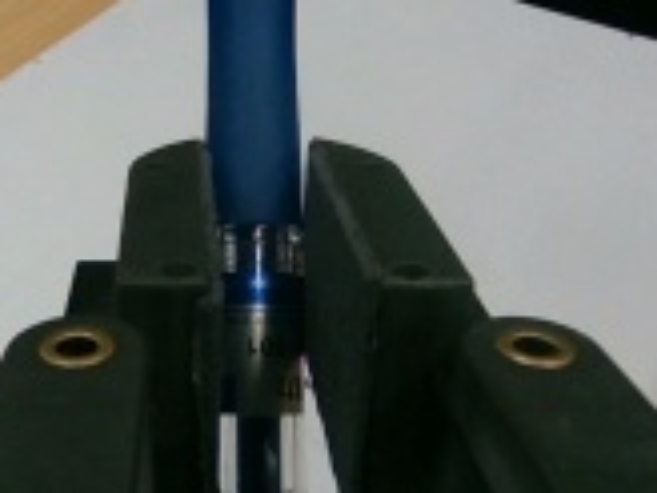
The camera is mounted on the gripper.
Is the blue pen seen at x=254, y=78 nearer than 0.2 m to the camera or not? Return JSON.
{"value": true}
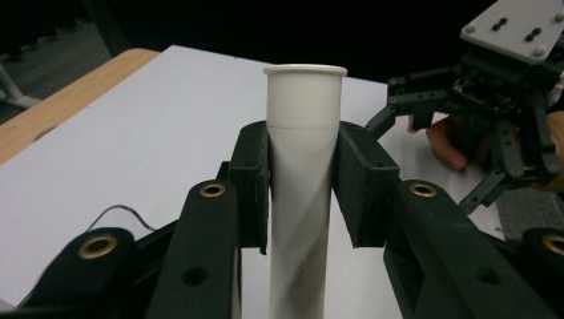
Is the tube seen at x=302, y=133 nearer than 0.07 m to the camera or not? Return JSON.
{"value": false}
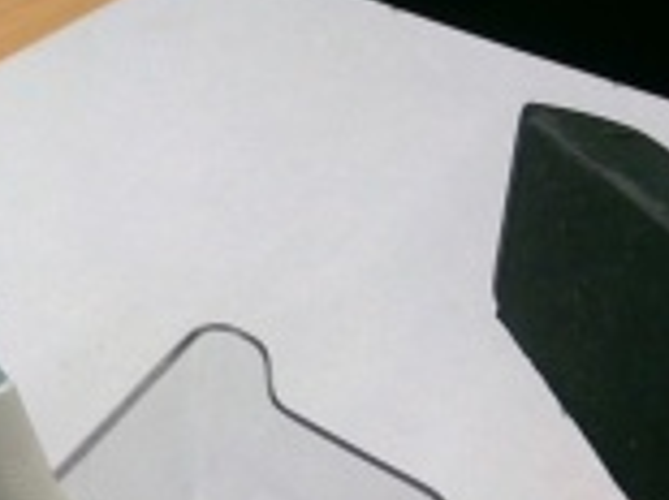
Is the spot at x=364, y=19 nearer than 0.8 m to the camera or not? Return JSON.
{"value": true}
